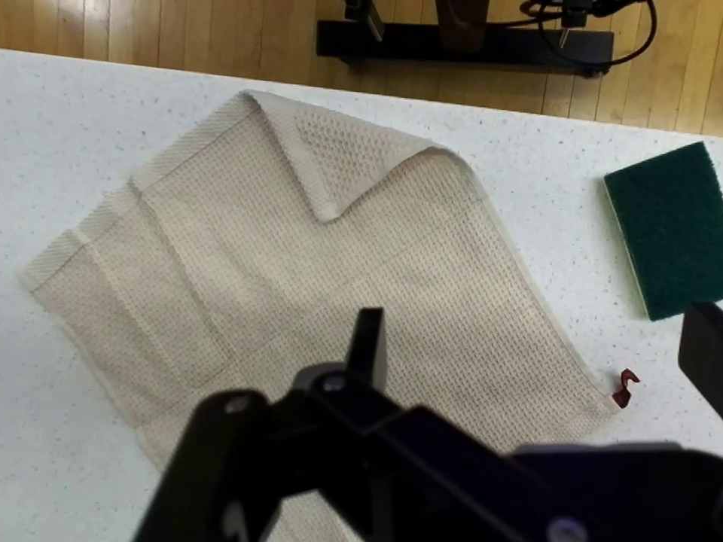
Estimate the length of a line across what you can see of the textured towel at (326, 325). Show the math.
Actual size ≈ 33.1 cm
Edges: (148, 454), (489, 208)
Size in the image = √((489 - 148)² + (454 - 208)²) = 420 px
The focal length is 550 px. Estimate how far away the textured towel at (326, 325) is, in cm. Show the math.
Distance from the camera = focal length × actual size / size in the image = 550 × 33.1 / 420 = 43.3 cm
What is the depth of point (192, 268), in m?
0.419
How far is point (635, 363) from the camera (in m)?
0.411
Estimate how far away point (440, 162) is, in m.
0.395
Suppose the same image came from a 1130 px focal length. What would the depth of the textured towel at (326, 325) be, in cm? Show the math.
Distance from the camera = focal length × actual size / size in the image = 1130 × 33.1 / 420 = 89.1 cm
